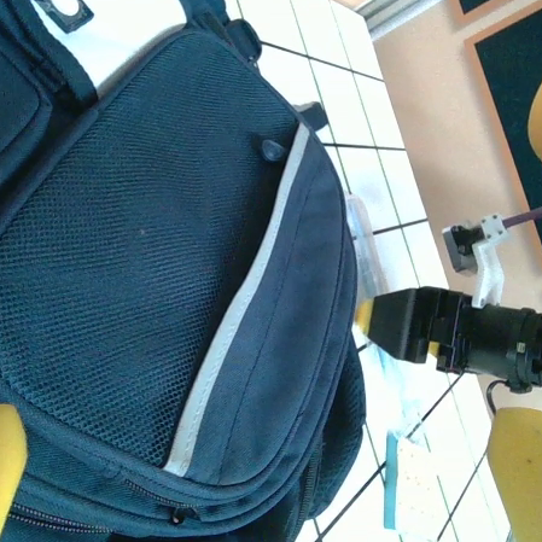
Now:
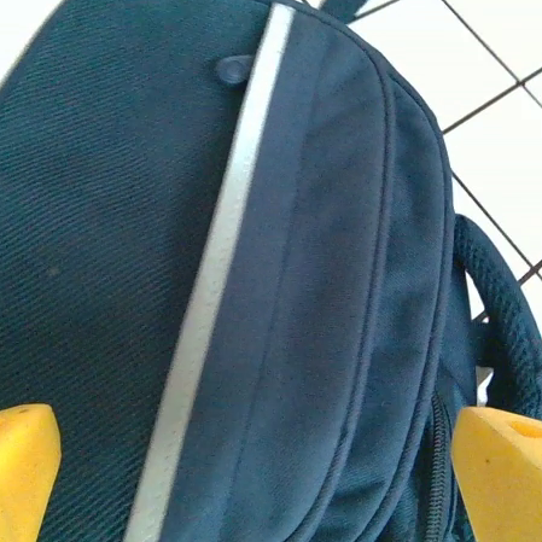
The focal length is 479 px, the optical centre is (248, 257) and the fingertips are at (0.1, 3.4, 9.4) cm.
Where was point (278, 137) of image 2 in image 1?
[290, 210]
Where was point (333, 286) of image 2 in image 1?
[306, 317]
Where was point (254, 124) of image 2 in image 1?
[283, 196]
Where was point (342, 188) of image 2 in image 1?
[316, 259]
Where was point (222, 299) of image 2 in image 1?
[250, 302]
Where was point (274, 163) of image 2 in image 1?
[287, 227]
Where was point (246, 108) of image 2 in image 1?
[281, 183]
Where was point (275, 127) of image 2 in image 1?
[291, 203]
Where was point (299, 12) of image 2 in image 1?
[311, 135]
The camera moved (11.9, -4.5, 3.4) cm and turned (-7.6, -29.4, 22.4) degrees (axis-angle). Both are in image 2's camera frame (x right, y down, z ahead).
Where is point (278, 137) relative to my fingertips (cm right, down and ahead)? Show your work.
Same point in image 1: (290, 210)
Lens distortion: small
Without the rotation = (290, 210) rotated by (7.6, 29.4, -22.4) degrees = (531, 58)
Shift in x = 531 - 278 = 253 px
Pixels from centre = 531 - 248 = 283 px
Depth = (focal length * move right - pixels from centre * move ahead) / shift = (479 * 11.9 - 283 * 3.4) / 253 = (5700.1 - 962.2) / 253 = 4737.9 / 253 = 18.7 cm
Right of the camera = (x - centre x) * depth / focal length = (278 - 248) * 18.7 / 479 = 1.2 cm
Down from the camera = (y - centre y) * depth / focal length = (137 - 257) * 18.7 / 479 = -4.7 cm
Offset = (right, down, depth) - fingertips = (1.2, -4.7, 18.7) - (0.1, 3.4, 9.4) = (1.1, -8.1, 9.3) cm
Would closing now pinch that exact spot? no
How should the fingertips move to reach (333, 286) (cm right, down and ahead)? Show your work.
Same point in image 1: (306, 317)
Lens distortion: small
Without the rotation = (306, 317) rotated by (7.6, 29.4, -22.4) degrees = (603, 171)
Shift in x = 603 - 333 = 270 px
Pixels from centre = 603 - 248 = 355 px
Depth = (focal length * move right - pixels from centre * move ahead) / shift = (479 * 11.9 - 355 * 3.4) / 270 = (5700.1 - 1207) / 270 = 4493.1 / 270 = 16.6 cm
Right of the camera = (x - centre x) * depth / focal length = (333 - 248) * 16.6 / 479 = 2.9 cm
Down from the camera = (y - centre y) * depth / focal length = (286 - 257) * 16.6 / 479 = 1.0 cm
Offset = (right, down, depth) - fingertips = (2.9, 1.0, 16.6) - (0.1, 3.4, 9.4) = (2.8, -2.4, 7.2) cm
Would closing now pinch that exact spot? no
